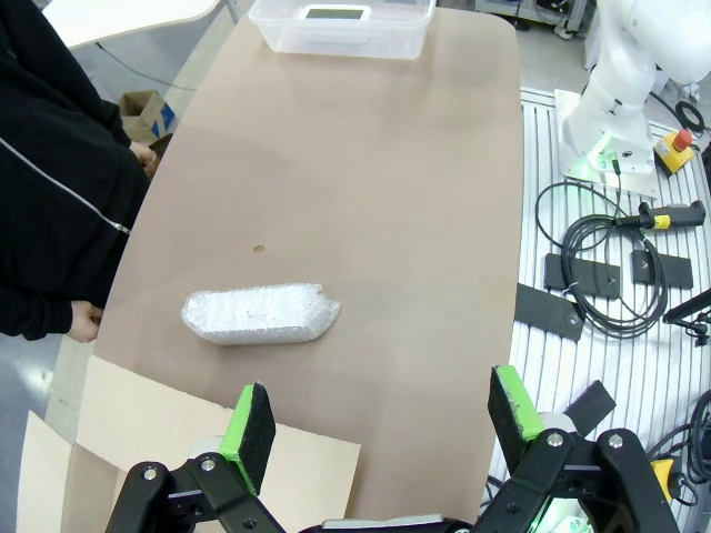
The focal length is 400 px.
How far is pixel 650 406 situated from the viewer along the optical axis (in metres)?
0.54

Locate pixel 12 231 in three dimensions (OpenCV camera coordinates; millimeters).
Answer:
(-519, -59, 448)

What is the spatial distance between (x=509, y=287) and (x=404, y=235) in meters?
0.16

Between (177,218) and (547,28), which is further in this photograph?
(547,28)

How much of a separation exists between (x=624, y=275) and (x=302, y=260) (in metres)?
0.57

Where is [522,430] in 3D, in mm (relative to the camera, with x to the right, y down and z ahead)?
(46, 44, 98)

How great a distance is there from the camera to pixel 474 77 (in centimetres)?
62.5

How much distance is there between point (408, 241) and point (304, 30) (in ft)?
1.38

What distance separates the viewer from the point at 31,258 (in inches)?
19.60

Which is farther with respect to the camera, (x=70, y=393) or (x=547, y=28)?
(x=547, y=28)

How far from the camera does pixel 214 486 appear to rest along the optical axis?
0.285ft

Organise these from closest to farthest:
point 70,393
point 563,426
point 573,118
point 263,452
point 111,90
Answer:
point 563,426 → point 263,452 → point 573,118 → point 70,393 → point 111,90

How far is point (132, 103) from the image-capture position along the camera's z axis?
176.2 centimetres

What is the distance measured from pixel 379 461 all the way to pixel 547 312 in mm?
368

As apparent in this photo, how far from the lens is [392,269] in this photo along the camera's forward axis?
1.726ft

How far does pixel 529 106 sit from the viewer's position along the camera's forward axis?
2.553 ft

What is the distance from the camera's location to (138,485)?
0.08 meters

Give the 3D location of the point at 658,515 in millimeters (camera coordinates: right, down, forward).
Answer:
(67, 54, 57)

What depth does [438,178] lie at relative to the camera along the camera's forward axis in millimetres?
564

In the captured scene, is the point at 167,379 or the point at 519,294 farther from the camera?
the point at 519,294

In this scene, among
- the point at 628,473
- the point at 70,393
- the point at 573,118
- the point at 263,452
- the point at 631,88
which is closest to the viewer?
the point at 628,473

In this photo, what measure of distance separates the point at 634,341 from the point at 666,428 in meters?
0.18

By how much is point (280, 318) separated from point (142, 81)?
221.3 cm
